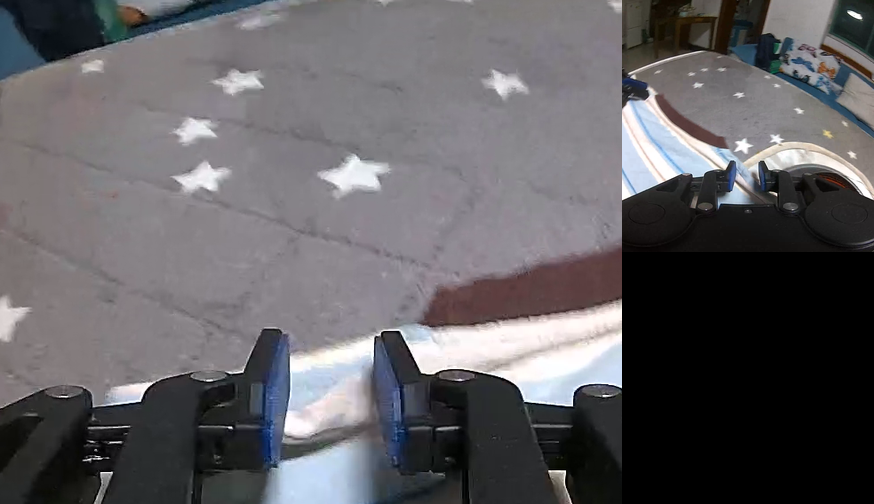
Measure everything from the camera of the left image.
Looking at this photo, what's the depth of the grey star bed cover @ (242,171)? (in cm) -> 28.9 centimeters
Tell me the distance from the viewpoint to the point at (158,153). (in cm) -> 31.3 centimeters
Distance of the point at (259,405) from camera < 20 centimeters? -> yes
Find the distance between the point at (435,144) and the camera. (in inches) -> 11.0 inches
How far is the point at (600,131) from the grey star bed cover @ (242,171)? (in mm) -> 158 millimeters
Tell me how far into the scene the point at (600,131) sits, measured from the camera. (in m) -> 0.267 meters
